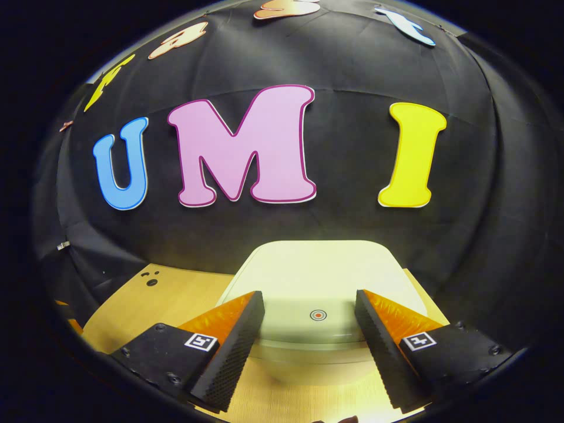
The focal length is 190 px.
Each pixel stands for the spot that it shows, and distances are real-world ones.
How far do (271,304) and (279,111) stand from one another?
37.7 cm

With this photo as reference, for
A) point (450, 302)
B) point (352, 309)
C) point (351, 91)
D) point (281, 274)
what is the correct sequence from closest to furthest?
point (352, 309)
point (281, 274)
point (351, 91)
point (450, 302)

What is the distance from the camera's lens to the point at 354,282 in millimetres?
176

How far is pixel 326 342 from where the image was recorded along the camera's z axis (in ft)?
0.37

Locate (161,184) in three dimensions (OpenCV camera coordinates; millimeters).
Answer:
(-339, -85, 439)

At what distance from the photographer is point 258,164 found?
0.40 m

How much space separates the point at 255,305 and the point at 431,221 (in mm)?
520

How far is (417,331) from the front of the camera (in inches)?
2.39

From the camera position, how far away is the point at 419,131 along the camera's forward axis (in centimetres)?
30.4

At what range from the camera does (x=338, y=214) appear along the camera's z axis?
433 mm

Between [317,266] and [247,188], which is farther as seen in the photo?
[247,188]

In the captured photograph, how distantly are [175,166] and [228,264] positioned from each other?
1.211 ft

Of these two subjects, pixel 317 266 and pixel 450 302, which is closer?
pixel 317 266

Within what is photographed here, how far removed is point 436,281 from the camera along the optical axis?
0.49 m

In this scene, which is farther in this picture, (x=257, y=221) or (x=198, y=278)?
(x=198, y=278)

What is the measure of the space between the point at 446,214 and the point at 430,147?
236 millimetres

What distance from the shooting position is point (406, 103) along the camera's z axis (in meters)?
0.28

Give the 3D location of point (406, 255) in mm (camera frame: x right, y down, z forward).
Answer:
(376, 152, 466)

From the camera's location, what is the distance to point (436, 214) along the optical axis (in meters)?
0.39

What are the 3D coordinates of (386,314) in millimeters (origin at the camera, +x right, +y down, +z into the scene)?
(65, 77, 91)

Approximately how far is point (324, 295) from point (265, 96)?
16.09 inches

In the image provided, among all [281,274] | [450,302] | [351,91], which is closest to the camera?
[281,274]

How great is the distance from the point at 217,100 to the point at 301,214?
36.8 centimetres
